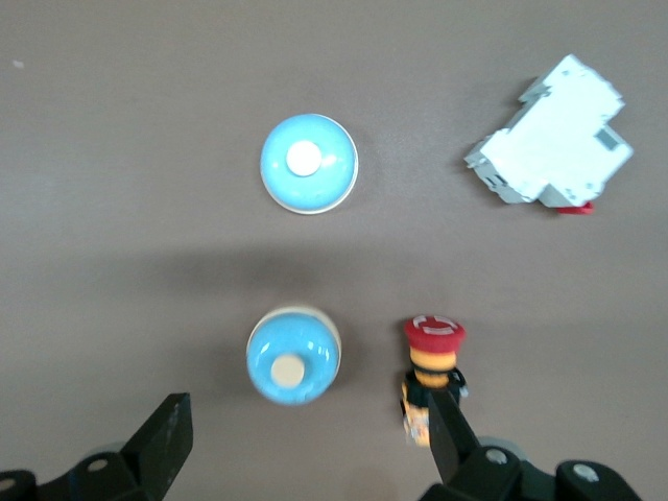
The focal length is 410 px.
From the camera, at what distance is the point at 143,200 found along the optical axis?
0.275 metres

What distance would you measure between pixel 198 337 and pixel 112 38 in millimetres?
210

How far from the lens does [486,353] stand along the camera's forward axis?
0.279 metres

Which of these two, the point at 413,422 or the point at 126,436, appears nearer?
the point at 413,422

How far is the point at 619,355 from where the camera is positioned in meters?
0.276

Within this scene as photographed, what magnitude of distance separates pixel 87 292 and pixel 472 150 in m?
0.279

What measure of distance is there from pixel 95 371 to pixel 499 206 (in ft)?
1.003

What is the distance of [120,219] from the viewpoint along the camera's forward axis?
0.277 m

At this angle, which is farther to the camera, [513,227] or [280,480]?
[280,480]

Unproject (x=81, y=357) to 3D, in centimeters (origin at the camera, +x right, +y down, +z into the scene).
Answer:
(-18.3, 7.6, 28.7)

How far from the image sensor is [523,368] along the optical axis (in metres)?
0.279

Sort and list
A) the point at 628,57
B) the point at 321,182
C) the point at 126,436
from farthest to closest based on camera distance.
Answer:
the point at 126,436 → the point at 628,57 → the point at 321,182

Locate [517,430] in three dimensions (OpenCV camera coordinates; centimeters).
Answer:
(12.8, 12.6, 28.4)

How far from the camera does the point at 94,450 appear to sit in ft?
0.965

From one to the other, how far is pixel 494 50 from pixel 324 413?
271 mm

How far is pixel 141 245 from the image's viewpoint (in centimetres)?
27.8

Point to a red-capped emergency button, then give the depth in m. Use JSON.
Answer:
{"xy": [432, 360], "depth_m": 0.250}

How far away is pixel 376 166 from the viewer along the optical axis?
10.59 inches
